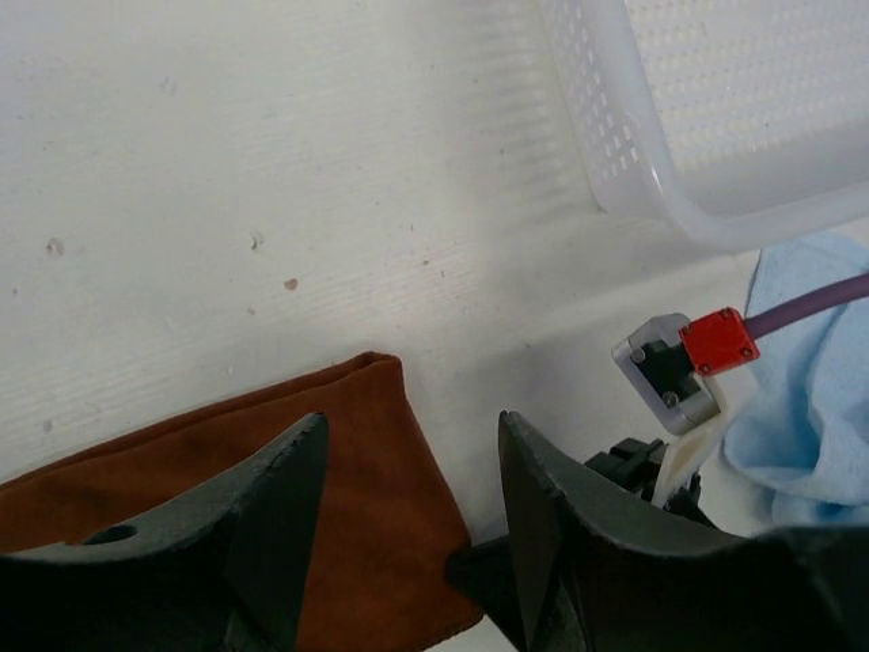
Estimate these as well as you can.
From the camera, how far is the light blue towel at pixel [801, 440]? Tell me briefly. Answer: 13.0 in.
Compute the distance along the gripper's forward axis from the finger tips to the brown cloth at pixel [390, 526]. Answer in a sentence. Answer: The brown cloth at pixel [390, 526] is 1.0 in ahead.
Which way, and how far, should the hand shift sideways to be centered on the light blue towel at pixel [801, 440]? Answer in a sentence. Answer: It's 9.2 in right.
